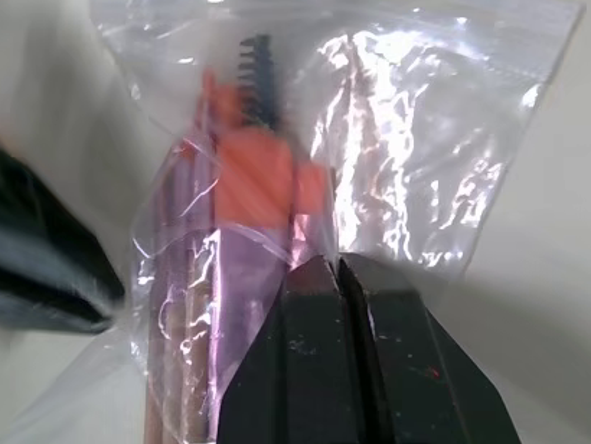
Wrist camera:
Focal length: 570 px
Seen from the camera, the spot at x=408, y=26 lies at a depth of 4.0 inches.
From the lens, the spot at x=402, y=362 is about 2.6 inches away.
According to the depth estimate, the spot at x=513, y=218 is 3.6 inches from the camera.
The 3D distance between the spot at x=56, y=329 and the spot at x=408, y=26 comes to 3.8 inches.
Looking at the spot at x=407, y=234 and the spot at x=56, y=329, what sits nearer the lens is the spot at x=407, y=234.
